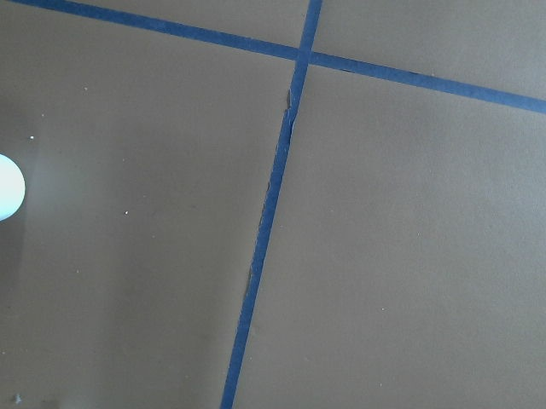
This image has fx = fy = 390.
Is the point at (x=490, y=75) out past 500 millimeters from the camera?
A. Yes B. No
B
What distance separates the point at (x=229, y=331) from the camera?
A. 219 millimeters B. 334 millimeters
B
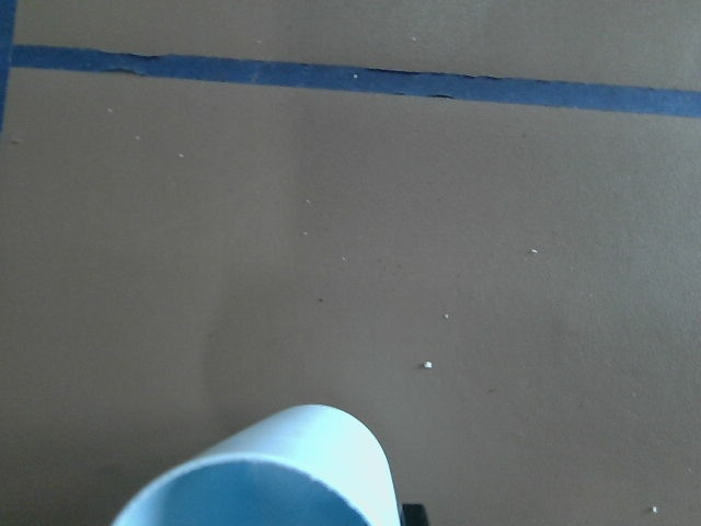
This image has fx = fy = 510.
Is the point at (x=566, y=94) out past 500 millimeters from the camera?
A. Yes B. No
B
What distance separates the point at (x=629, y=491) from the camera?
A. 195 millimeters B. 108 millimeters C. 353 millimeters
A
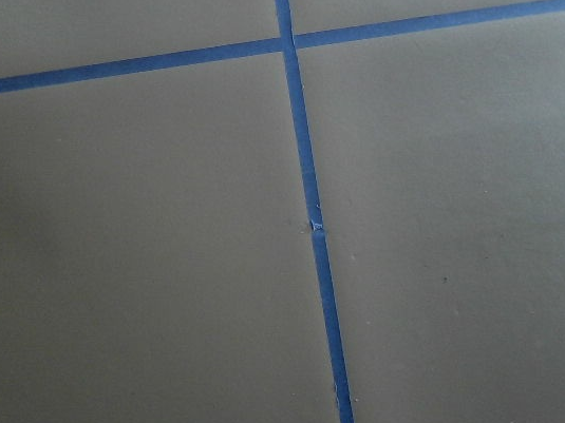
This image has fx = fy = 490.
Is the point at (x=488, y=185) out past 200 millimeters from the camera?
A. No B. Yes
B
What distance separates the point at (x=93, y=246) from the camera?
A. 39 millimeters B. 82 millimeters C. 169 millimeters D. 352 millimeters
D
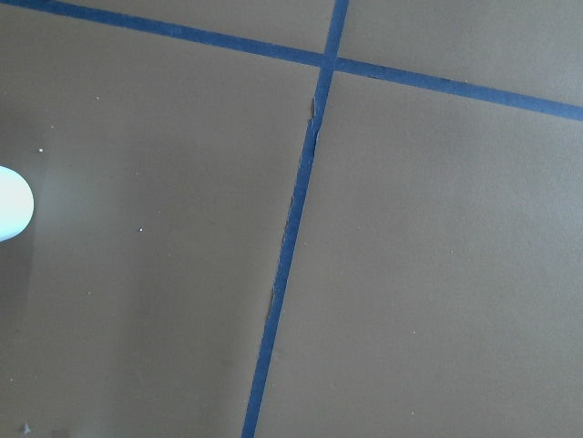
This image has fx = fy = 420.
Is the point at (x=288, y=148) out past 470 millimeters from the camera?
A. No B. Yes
A
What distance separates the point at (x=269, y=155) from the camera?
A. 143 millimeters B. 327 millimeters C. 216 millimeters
B
